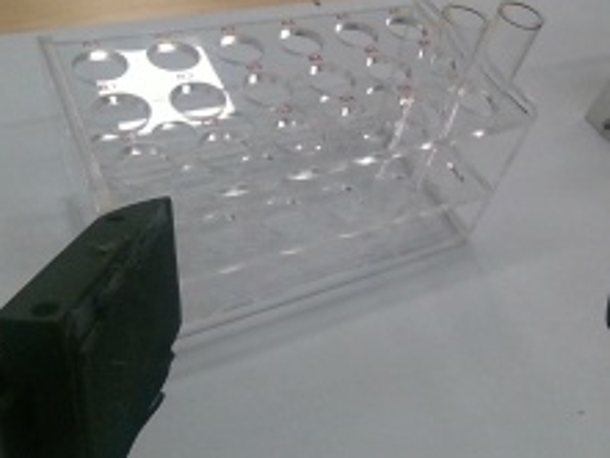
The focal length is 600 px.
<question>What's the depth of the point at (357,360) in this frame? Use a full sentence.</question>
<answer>The distance between the lens and the point at (357,360) is 21.9 cm.</answer>
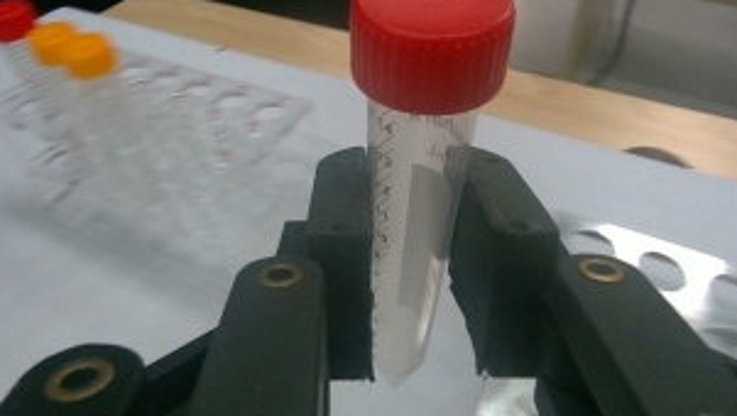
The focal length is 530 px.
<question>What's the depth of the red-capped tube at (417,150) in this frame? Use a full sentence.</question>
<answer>The distance between the lens and the red-capped tube at (417,150) is 7.3 cm.</answer>
